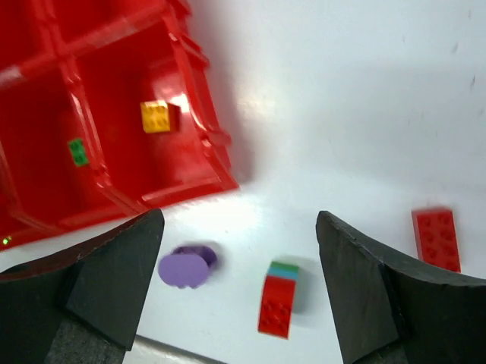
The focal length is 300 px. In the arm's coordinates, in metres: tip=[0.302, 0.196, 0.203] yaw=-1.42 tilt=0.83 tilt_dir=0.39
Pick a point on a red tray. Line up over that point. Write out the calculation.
Red tray: pixel (81, 64)
Where the gripper would land: (289, 183)
Error right in the picture ≈ -0.195 m
Error up in the picture ≈ 0.123 m
Picture right, in the arm's axes = (cos(yaw), sin(yaw)) = (cos(-1.42), sin(-1.42)) = (0.150, -0.989)
Picture up, in the arm's axes = (-sin(yaw), cos(yaw)) = (0.989, 0.150)
Move = error right * picture right + error up * picture up = -0.195 * (0.150, -0.989) + 0.123 * (0.989, 0.150) = (0.092, 0.211) m
Goal = tip + move = (0.302, 0.196) + (0.092, 0.211) = (0.394, 0.407) m
Length of the move = sqrt(0.092^2 + 0.211^2) = 0.230 m
Lined up before the move (within 0.02 m)? 0.230 >= 0.02, so no
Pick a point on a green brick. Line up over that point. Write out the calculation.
Green brick: pixel (276, 265)
Where the gripper would land: (289, 183)
Error right in the picture ≈ -0.014 m
Error up in the picture ≈ -0.093 m
Picture right, in the arm's axes = (cos(yaw), sin(yaw)) = (cos(-1.42), sin(-1.42)) = (0.150, -0.989)
Picture up, in the arm's axes = (-sin(yaw), cos(yaw)) = (0.989, 0.150)
Move = error right * picture right + error up * picture up = -0.014 * (0.150, -0.989) + (-0.093) * (0.989, 0.150) = (-0.094, 0.000) m
Goal = tip + move = (0.302, 0.196) + (-0.094, 0.000) = (0.208, 0.196) m
Length of the move = sqrt((-0.094)^2 + 0.000^2) = 0.094 m
Lined up before the move (within 0.02 m)? 0.094 >= 0.02, so no
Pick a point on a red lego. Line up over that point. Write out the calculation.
Red lego: pixel (434, 229)
Where the gripper would land: (289, 183)
Error right in the picture ≈ 0.142 m
Error up in the picture ≈ -0.041 m
Picture right, in the arm's axes = (cos(yaw), sin(yaw)) = (cos(-1.42), sin(-1.42)) = (0.150, -0.989)
Picture up, in the arm's axes = (-sin(yaw), cos(yaw)) = (0.989, 0.150)
Move = error right * picture right + error up * picture up = 0.142 * (0.150, -0.989) + (-0.041) * (0.989, 0.150) = (-0.019, -0.147) m
Goal = tip + move = (0.302, 0.196) + (-0.019, -0.147) = (0.283, 0.049) m
Length of the move = sqrt((-0.019)^2 + (-0.147)^2) = 0.148 m
Lined up before the move (within 0.02 m)? 0.148 >= 0.02, so no
